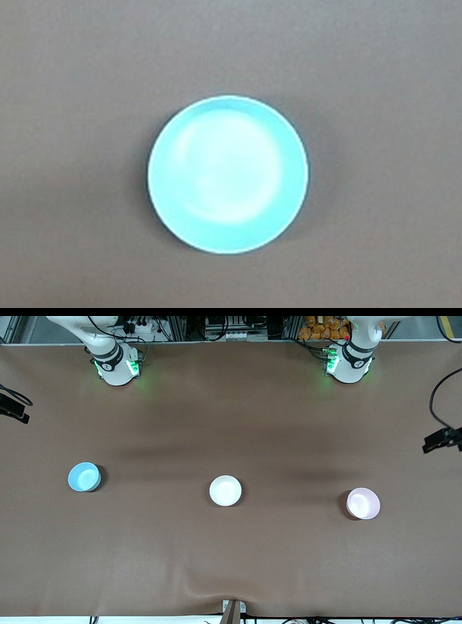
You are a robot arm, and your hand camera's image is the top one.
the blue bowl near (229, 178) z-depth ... 0.602 metres.
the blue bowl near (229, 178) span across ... 0.125 metres.
